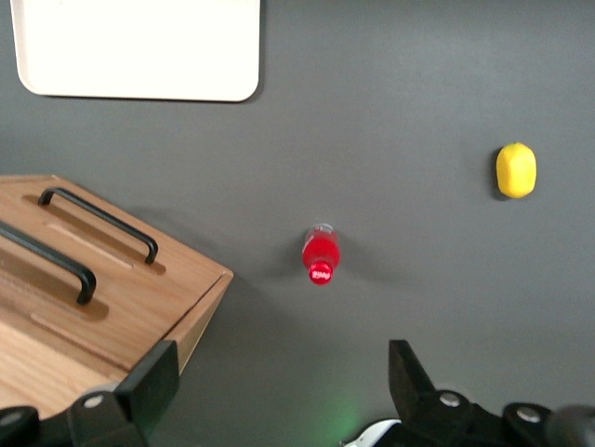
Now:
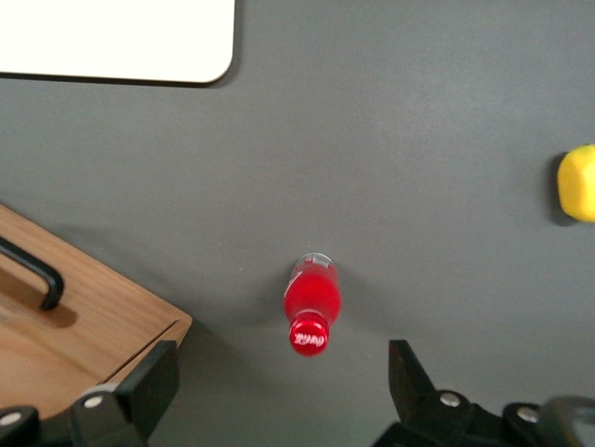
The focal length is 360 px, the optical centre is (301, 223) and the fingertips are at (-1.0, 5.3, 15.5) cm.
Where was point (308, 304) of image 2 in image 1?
[320, 255]
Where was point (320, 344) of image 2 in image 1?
[327, 277]
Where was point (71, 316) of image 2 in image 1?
[162, 268]
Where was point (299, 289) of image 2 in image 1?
[313, 246]
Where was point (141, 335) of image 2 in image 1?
[205, 282]
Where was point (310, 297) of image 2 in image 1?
[321, 251]
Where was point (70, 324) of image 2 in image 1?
[163, 273]
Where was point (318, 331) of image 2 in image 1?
[326, 270]
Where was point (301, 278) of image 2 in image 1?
[313, 240]
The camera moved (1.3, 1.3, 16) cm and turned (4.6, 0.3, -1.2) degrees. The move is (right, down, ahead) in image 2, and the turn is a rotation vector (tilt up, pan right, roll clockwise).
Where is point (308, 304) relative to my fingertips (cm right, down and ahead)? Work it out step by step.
Same point in image 1: (320, 255)
Lens distortion: small
With the camera's turn undone = (320, 255) rotated by (-4.6, -0.3, 1.2) degrees = (317, 285)
Parallax in y = 285 - 304 = -19 px
Pixels from centre = 285 - 223 = 62 px
Depth = (focal length × move down - pixels from centre × move ahead) / parallax = (360 × 1.3 - 62 × 16) / (-19) = (468 - 992) / (-19) = -524 / (-19) = 27.6 cm
Right of the camera = (x - centre x) × depth / focal length = (308 - 301) × 27.6 / 360 = 0.5 cm
Down from the camera = (y - centre y) × depth / focal length = (304 - 223) × 27.6 / 360 = 6.2 cm
Offset = (right, down, depth) - fingertips = (0.5, 6.2, 27.6) - (-1.0, 5.3, 15.5) = (1.5, 0.9, 12.1) cm
Would the fingertips close on that exact spot? no
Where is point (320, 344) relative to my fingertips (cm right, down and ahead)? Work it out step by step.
Same point in image 1: (327, 277)
Lens distortion: small
With the camera's turn undone = (327, 277) rotated by (-4.6, -0.3, 1.2) degrees = (324, 307)
Parallax in y = 307 - 344 = -37 px
Pixels from centre = 307 - 223 = 84 px
Depth = (focal length × move down - pixels from centre × move ahead) / parallax = (360 × 1.3 - 84 × 16) / (-37) = (468 - 1344) / (-37) = -876 / (-37) = 23.7 cm
Right of the camera = (x - centre x) × depth / focal length = (320 - 301) × 23.7 / 360 = 1.3 cm
Down from the camera = (y - centre y) × depth / focal length = (344 - 223) × 23.7 / 360 = 8.0 cm
Offset = (right, down, depth) - fingertips = (1.3, 8.0, 23.7) - (-1.0, 5.3, 15.5) = (2.3, 2.7, 8.2) cm
Would the fingertips close on that exact spot? no
